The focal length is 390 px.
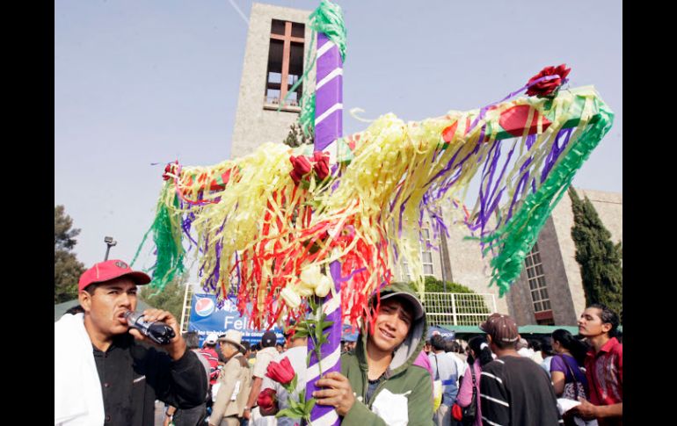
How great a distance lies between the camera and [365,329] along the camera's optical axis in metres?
2.03

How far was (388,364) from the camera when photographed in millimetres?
2078

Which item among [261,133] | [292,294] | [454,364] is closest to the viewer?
[292,294]

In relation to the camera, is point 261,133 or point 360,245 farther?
point 261,133

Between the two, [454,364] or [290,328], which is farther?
[454,364]

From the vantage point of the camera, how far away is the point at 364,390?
1.93 m

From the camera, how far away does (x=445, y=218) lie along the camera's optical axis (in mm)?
1978

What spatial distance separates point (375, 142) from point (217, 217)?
0.93 m

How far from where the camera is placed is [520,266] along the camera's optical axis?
1.75m

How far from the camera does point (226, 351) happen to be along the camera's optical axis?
16.6ft

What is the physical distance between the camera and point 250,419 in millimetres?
4375

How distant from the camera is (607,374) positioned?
3.03 m

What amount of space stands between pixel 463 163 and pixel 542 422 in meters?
1.87

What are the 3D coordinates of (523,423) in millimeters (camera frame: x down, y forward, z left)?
(1333, 2488, -1169)

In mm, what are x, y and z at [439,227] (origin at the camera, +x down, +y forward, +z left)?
(82, 2174, -555)

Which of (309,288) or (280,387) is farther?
(280,387)

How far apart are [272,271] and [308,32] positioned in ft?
53.9

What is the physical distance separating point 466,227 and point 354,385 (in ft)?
3.20

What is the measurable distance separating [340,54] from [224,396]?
13.2 feet

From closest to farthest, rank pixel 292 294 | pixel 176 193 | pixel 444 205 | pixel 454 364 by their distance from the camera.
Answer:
pixel 292 294, pixel 444 205, pixel 176 193, pixel 454 364

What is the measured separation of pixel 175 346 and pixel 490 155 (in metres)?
1.74

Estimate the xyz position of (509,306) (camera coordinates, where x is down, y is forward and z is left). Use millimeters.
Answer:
(5832, 24422, -10600)

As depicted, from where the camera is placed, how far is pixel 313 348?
167cm
